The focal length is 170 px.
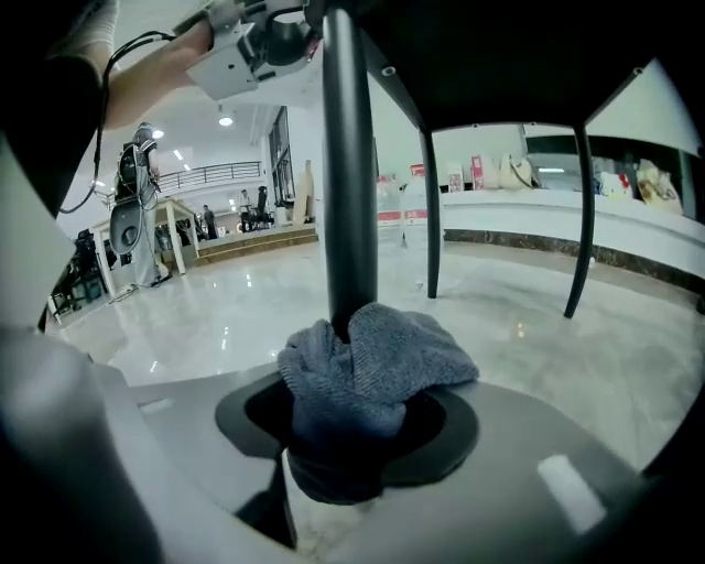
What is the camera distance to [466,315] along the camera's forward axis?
285mm

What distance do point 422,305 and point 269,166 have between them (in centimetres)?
868.2

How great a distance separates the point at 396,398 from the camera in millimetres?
67

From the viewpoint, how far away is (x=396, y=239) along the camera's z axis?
4.026 ft

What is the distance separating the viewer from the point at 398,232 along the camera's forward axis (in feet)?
3.938

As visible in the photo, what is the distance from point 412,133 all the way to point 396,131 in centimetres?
23.2

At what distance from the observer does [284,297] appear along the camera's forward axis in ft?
1.623

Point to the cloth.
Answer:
(375,358)

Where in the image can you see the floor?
[528,318]

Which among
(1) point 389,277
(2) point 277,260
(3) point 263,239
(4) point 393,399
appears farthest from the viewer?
(3) point 263,239

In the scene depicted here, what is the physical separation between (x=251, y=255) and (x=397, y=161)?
2.079m

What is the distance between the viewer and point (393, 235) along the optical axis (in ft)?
3.940

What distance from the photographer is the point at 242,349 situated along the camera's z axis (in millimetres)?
264

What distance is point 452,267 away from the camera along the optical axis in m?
0.604

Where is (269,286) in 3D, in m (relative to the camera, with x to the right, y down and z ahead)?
(-0.321, 0.026, 0.619)

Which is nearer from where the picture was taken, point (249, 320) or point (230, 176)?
point (249, 320)

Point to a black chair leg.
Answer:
(347, 165)

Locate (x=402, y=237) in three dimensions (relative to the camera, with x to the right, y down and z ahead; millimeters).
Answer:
(396, -329, 1219)

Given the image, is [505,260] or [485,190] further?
[485,190]

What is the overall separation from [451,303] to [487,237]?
112.1 centimetres
